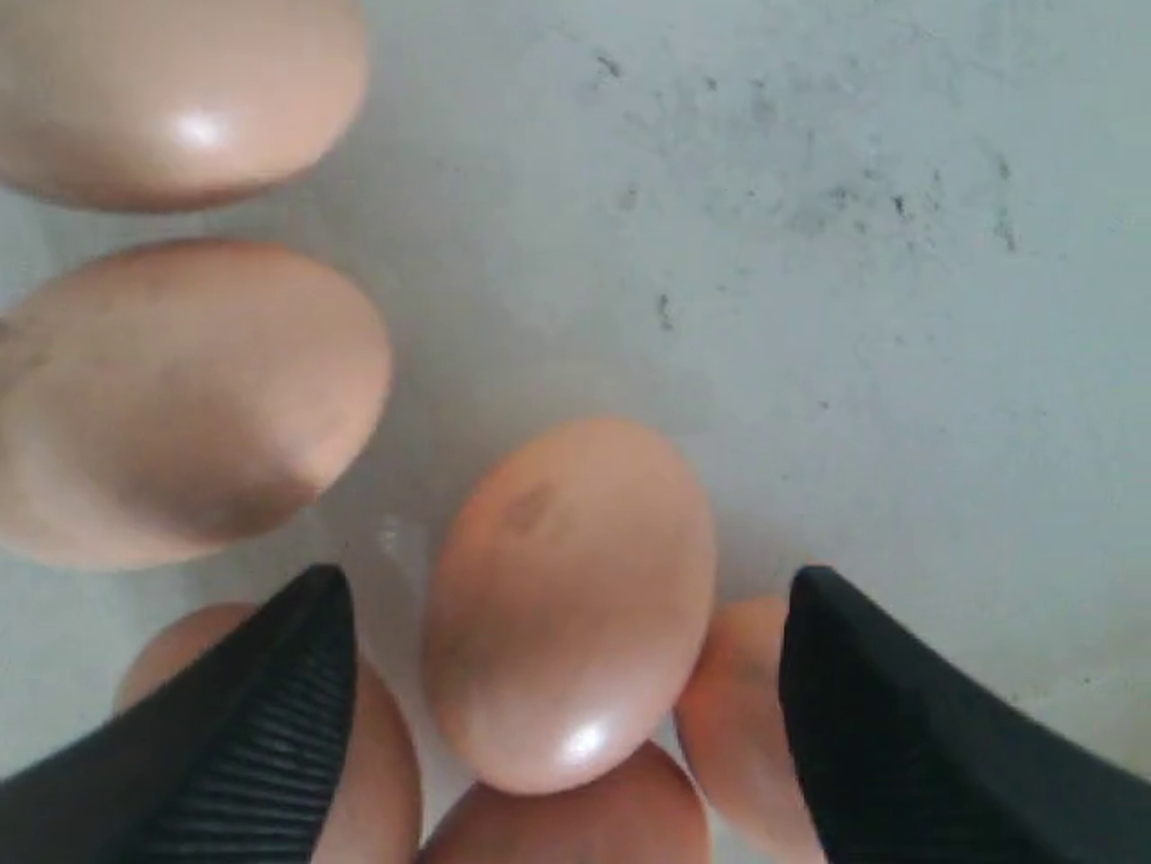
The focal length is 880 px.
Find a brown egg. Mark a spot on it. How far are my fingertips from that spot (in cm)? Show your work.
Where the fingertips would meet: pixel (568, 629), depth ~ 12.0 cm
Brown egg: pixel (572, 584), depth ~ 12.0 cm
Forward = object depth - fingertip depth = 12.0 - 12.0 = 0.0 cm
Right of the fingertips ~ 0.1 cm
Down from the fingertips ~ -0.6 cm
Distance = sqrt(forward**2 + right**2 + down**2) = sqrt(0.0**2 + 0.1**2 + (-0.6)**2) = 0.6 cm
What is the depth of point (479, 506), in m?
0.127
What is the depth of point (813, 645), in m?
0.106
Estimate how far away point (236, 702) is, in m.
0.082
